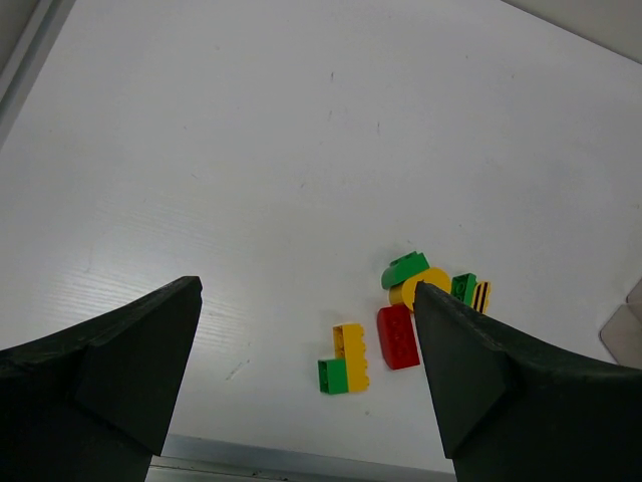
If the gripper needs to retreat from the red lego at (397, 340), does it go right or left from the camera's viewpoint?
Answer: left
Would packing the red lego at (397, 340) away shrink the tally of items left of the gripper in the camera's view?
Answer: no
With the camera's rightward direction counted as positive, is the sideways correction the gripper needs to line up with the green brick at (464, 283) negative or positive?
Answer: positive
